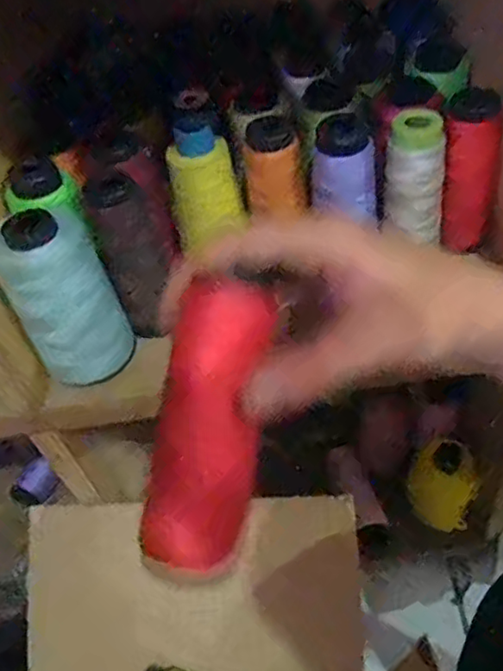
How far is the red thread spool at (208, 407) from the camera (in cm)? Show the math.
Endpoints: (235, 278), (186, 572)
Actual size ≈ 11.3 cm
Size in pixels = √((235 - 186)² + (572 - 278)²) = 298 px
Focal length ≈ 610 px
Distance = focal length · actual size / size in pixels = 610 · 11.3 / 298 = 23.1 cm
